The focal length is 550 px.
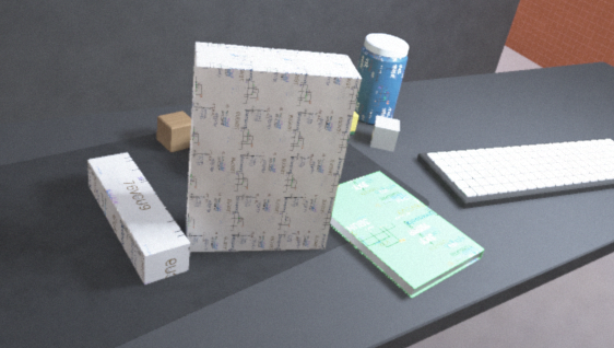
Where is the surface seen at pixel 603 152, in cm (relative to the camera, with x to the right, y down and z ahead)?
(52.8, -3.7, 94.7)

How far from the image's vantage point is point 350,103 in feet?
1.788

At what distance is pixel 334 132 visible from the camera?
56.1 centimetres

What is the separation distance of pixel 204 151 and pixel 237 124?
0.043 meters

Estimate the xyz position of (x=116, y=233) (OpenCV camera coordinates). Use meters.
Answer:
(-0.205, 0.064, 0.620)

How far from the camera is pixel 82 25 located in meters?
1.093

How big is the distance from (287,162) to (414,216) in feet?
0.714

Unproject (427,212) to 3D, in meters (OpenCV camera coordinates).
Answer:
(0.158, 0.051, 0.716)

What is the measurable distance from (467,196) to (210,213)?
369 millimetres

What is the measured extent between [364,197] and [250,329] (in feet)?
0.835

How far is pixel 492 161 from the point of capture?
858 mm

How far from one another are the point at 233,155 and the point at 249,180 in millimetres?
34

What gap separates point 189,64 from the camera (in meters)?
1.250

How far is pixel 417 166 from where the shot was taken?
0.842m

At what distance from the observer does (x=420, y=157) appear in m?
0.848

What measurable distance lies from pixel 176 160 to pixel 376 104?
340mm

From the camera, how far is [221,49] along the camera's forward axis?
53.5 cm

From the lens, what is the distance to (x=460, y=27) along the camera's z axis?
5.334 feet
